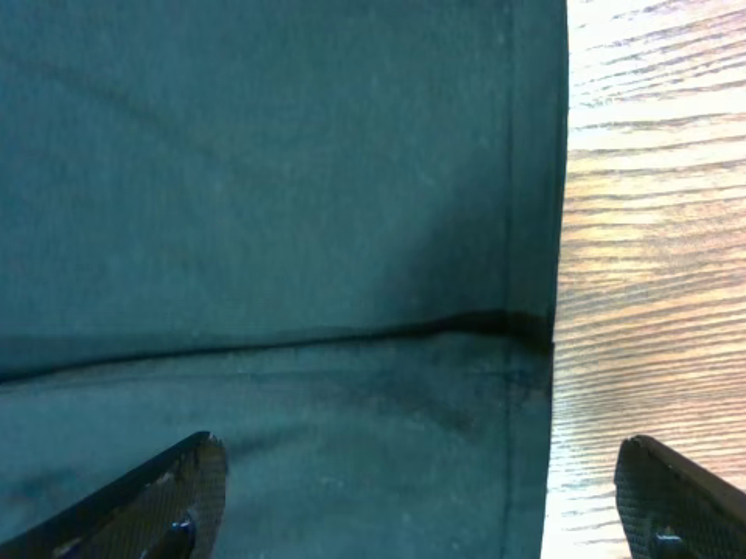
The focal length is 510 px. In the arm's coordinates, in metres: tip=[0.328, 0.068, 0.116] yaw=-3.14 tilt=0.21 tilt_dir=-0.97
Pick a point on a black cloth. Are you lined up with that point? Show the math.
Black cloth: at (246, 184)
Where the gripper would land: (455, 291)
Gap right in the image: about -0.085 m
Gap up in the image: about 0.043 m
Image right, in the arm's axes = (cos(yaw), sin(yaw)) = (cos(-3.14), sin(-3.14)) = (-1.000, -0.002)
Image up, in the arm's axes = (-sin(yaw), cos(yaw)) = (0.002, -1.000)
Move = gap right * image right + gap up * image up = -0.085 * (-1.000, -0.002) + 0.043 * (0.002, -1.000) = (0.085, -0.043) m
Target = tip + move = (0.328, 0.068) + (0.085, -0.043) = (0.413, 0.025) m
Distance to move = sqrt(0.085^2 + (-0.043)^2) = 0.095 m
Lined up (within 0.02 m)? 0.095 >= 0.02, so no
